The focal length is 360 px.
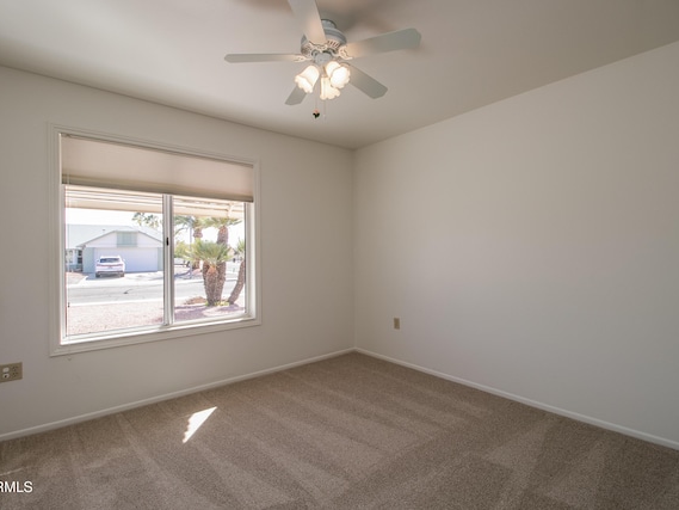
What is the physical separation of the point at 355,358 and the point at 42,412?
9.28ft

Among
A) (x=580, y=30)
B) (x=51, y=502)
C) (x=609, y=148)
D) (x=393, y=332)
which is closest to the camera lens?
(x=51, y=502)

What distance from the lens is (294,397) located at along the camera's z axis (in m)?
3.07

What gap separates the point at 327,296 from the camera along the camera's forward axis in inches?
164

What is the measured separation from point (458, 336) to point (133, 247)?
3023 millimetres

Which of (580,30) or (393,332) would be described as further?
(393,332)

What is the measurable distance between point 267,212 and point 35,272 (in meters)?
1.92

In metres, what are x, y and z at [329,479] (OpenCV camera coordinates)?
(-0.05, 1.25, 1.98)

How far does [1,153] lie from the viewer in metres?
2.32

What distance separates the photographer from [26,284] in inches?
94.6

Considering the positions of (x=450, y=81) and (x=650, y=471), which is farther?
(x=450, y=81)

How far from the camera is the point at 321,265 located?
4.10 meters

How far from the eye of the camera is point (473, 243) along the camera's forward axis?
330 cm

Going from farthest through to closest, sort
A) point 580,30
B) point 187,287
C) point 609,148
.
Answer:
point 187,287 > point 609,148 > point 580,30

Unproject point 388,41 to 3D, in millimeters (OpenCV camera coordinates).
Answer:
(228, -1002, 1685)

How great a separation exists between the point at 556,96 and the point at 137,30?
9.43 ft

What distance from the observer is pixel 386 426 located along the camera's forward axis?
2563mm

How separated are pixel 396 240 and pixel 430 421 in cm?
189

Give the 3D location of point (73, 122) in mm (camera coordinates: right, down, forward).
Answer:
(-1958, -973, 2569)

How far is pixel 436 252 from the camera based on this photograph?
3.58m

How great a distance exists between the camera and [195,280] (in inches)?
130

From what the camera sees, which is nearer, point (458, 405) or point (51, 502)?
point (51, 502)

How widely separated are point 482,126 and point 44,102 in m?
3.43
